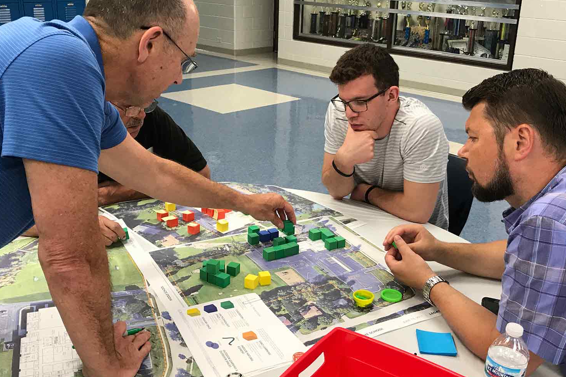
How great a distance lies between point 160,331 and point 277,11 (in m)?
9.34

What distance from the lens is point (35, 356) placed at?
1.29 meters

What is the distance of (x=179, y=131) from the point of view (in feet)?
9.06

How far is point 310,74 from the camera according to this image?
8.94 metres

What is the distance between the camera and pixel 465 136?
5561 mm

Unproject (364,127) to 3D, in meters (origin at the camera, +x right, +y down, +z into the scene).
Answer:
(0.34, -0.25, 2.28)

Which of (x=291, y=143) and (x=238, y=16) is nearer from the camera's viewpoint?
(x=291, y=143)

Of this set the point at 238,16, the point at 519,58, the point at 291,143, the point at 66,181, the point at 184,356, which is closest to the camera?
the point at 66,181

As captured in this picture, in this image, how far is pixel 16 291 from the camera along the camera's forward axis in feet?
5.08

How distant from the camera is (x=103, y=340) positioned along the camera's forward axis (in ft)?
3.79

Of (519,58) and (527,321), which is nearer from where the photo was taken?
(527,321)

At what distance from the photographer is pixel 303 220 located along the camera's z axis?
80.6 inches

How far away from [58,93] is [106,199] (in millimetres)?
1160

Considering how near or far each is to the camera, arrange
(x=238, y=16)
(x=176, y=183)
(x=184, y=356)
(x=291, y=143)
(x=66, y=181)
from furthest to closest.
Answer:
(x=238, y=16)
(x=291, y=143)
(x=176, y=183)
(x=184, y=356)
(x=66, y=181)

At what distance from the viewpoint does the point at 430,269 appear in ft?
5.22

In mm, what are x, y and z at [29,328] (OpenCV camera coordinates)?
(-635, 351, 1390)

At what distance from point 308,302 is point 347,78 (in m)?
1.05

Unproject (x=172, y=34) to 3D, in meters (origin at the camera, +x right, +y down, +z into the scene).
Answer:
(-0.26, -0.36, 1.27)

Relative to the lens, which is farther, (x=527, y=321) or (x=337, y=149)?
(x=337, y=149)

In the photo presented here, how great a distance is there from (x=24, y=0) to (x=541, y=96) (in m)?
6.23

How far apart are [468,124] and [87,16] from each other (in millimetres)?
1005

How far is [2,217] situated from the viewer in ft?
3.77

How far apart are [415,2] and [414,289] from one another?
23.1 ft
